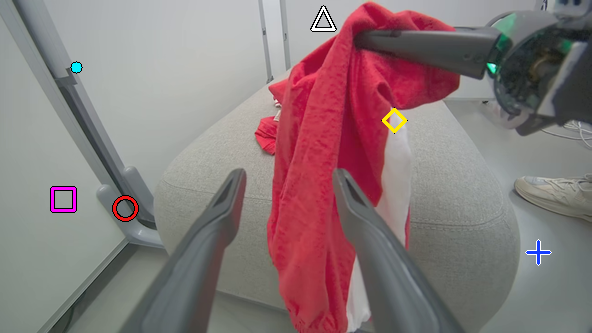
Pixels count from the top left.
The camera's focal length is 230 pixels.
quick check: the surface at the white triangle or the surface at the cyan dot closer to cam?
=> The surface at the cyan dot
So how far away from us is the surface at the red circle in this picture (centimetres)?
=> About 58.4 centimeters
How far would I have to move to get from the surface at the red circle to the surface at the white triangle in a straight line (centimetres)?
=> About 119.9 centimeters
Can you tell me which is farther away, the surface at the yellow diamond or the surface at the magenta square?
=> The surface at the magenta square
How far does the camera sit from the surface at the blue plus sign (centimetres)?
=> About 51.9 centimeters
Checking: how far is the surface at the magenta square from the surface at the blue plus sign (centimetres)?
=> About 109.6 centimeters
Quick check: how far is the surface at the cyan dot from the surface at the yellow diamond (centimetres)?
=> About 64.1 centimeters
